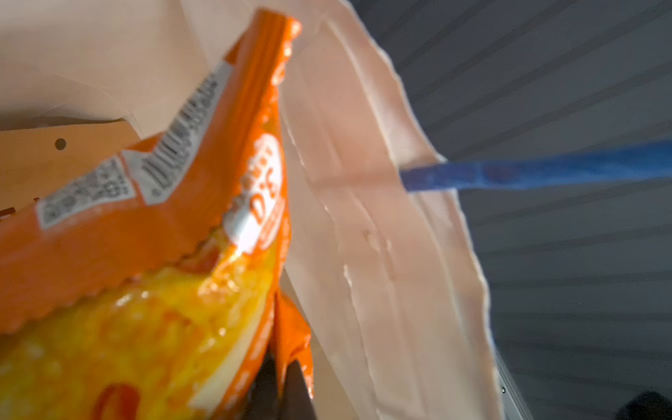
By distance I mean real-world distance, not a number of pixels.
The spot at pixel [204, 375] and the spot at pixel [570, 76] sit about 542 mm from each other.
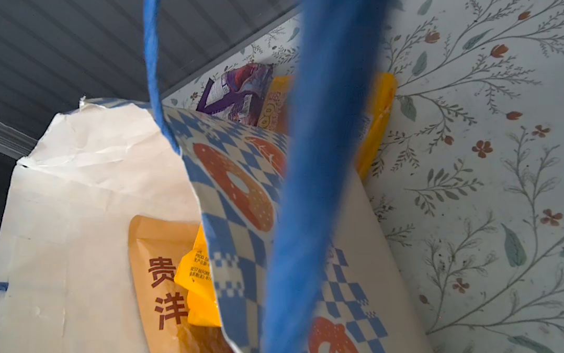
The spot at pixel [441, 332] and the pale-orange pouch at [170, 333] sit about 231 mm from each other.
